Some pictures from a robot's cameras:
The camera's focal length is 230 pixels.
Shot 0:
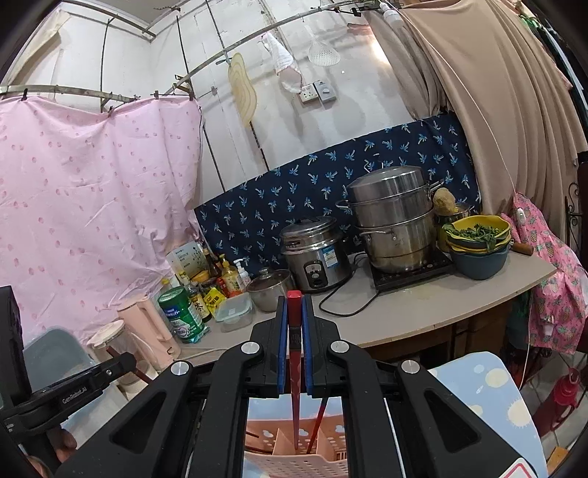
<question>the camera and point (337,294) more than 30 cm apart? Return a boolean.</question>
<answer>true</answer>
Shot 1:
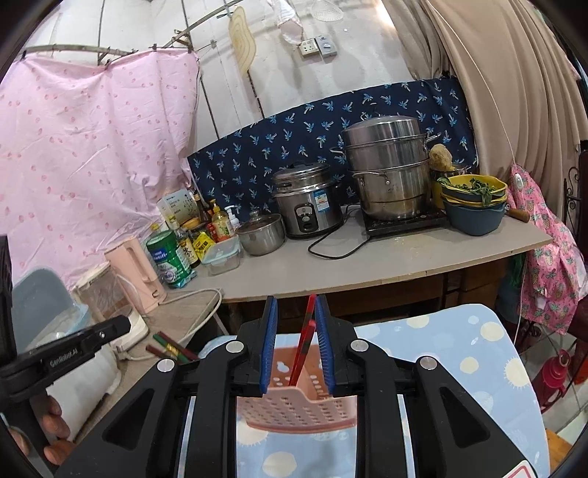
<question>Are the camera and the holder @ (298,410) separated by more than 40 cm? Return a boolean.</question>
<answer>false</answer>
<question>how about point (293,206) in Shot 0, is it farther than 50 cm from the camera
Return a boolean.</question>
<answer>true</answer>
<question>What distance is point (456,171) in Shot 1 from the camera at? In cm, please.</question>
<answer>65.3</answer>
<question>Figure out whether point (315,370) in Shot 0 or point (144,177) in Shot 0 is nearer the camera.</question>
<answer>point (315,370) in Shot 0</answer>
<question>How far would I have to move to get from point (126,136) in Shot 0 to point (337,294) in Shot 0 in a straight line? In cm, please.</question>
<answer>117.5</answer>
